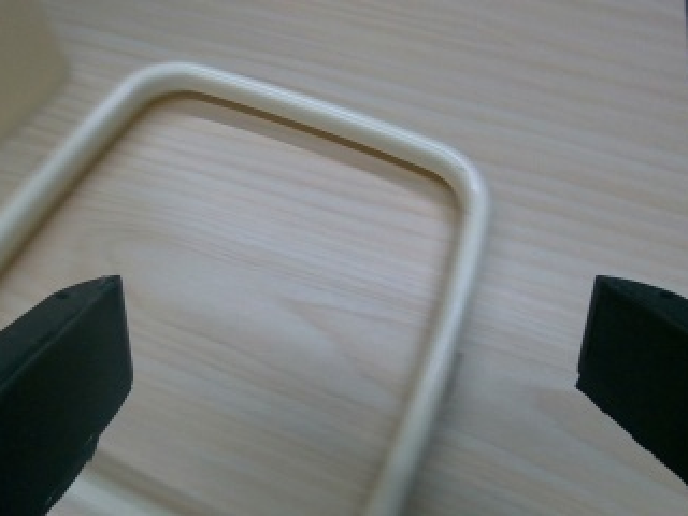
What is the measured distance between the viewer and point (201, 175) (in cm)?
18.7

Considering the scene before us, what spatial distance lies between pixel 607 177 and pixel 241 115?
158 mm

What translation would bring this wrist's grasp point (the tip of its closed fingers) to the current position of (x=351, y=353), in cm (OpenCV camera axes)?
(0.1, 2.4, 4.5)

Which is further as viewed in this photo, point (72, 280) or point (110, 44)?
point (110, 44)

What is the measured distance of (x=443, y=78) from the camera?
0.735 feet

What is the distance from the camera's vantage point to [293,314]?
162 millimetres

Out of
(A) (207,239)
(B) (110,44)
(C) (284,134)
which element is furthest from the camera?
(B) (110,44)

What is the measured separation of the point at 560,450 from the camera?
14.9cm

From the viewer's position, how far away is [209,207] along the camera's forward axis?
0.591ft

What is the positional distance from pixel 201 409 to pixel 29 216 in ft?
0.341

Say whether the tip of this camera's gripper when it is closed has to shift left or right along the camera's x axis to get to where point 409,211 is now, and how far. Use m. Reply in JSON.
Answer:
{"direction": "right", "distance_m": 0.024}

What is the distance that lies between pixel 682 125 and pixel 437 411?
0.177m

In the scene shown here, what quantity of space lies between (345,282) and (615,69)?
17.8 centimetres

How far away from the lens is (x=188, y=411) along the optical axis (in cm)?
14.4

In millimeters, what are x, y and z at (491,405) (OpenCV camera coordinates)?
(47, 47, 153)

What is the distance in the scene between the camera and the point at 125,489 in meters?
0.133

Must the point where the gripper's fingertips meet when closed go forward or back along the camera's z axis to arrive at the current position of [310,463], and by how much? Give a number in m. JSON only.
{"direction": "forward", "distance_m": 0.028}

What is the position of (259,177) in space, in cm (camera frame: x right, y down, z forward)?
(-3.5, -3.3, 18.8)

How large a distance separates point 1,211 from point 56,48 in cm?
8.2

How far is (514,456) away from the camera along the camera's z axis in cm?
14.7

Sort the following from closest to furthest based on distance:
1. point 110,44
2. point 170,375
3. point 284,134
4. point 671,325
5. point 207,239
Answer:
point 671,325 → point 170,375 → point 207,239 → point 284,134 → point 110,44

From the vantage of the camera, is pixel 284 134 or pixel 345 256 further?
pixel 284 134

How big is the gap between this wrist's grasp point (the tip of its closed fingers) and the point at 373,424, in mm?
57

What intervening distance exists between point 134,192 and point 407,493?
0.147 metres

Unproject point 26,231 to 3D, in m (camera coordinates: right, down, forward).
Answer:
(-0.121, -0.010, 0.169)

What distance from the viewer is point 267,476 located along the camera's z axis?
0.453ft
